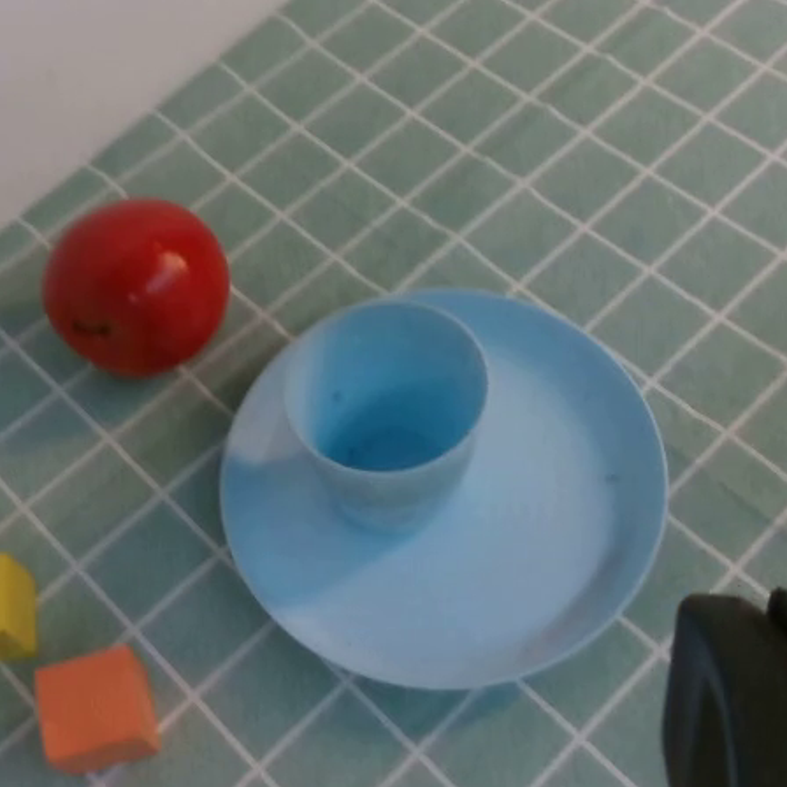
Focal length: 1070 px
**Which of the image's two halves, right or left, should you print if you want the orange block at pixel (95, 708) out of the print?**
right

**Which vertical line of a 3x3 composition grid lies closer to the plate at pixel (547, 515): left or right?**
right

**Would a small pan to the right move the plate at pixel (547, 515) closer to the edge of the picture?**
no

